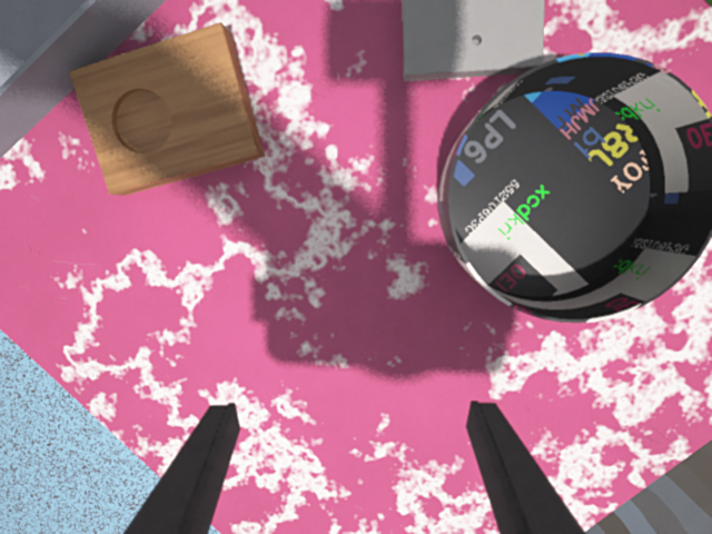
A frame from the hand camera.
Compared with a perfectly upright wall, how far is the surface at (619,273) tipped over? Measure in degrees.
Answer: 3
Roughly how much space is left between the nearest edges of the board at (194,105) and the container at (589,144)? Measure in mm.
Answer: 83
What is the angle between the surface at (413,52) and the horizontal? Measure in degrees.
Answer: 0
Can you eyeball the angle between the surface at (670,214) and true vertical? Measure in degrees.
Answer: 2
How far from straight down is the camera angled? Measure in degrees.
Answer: 9
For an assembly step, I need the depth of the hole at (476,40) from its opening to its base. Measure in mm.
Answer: 4
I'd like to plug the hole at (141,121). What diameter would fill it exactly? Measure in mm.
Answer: 29
